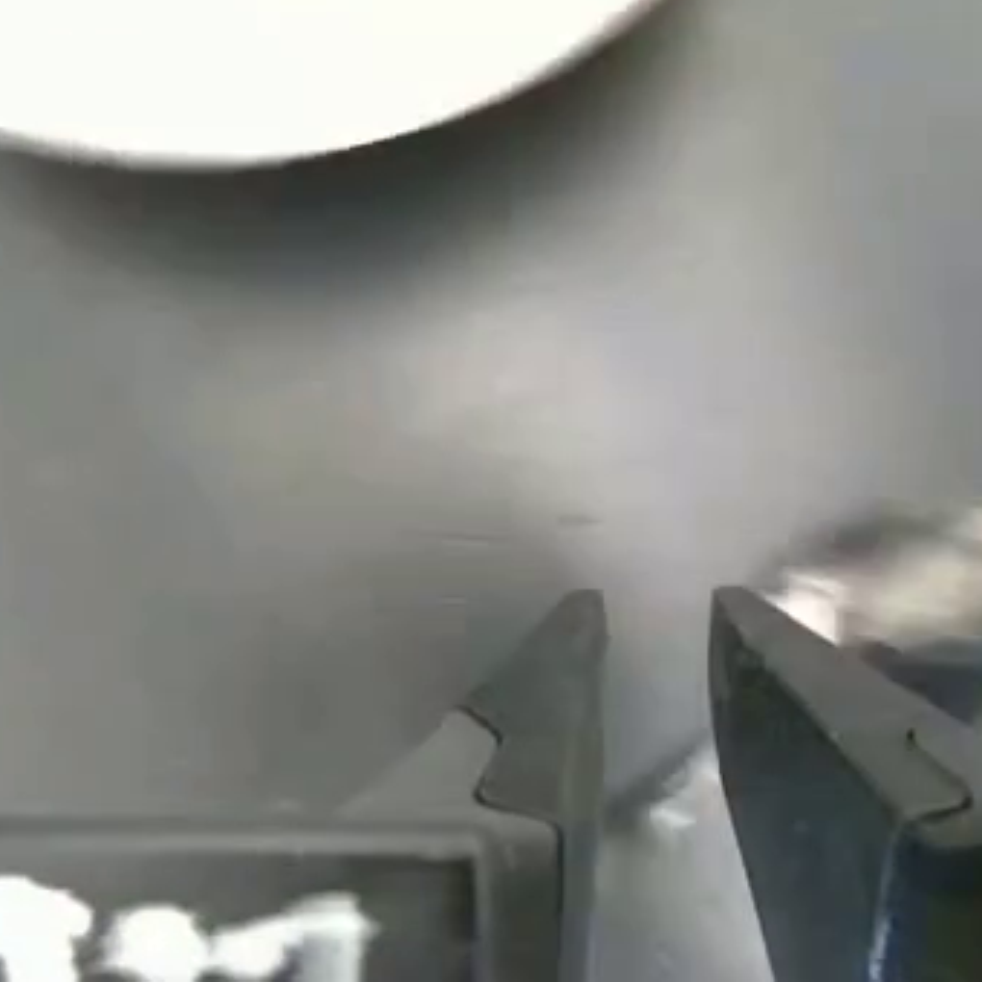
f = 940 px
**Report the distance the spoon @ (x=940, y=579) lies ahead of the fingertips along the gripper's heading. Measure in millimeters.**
Approximately 76 mm

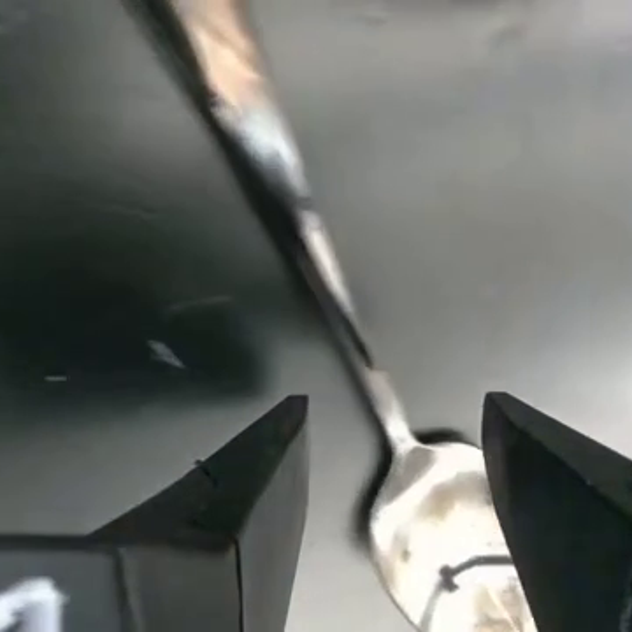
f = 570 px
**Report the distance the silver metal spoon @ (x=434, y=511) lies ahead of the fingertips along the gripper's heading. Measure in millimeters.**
Approximately 28 mm

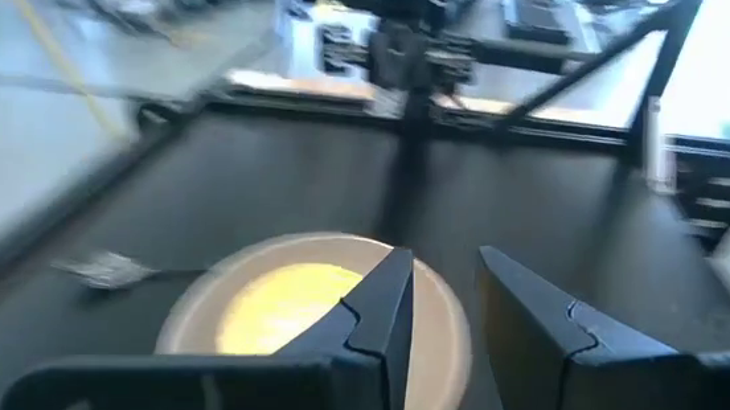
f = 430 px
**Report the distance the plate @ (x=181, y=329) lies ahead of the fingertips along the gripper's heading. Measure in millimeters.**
Approximately 156 mm

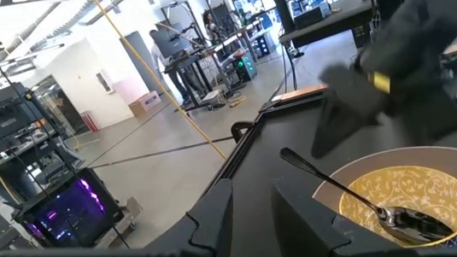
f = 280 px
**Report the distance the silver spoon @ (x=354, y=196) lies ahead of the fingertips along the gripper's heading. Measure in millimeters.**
Approximately 184 mm

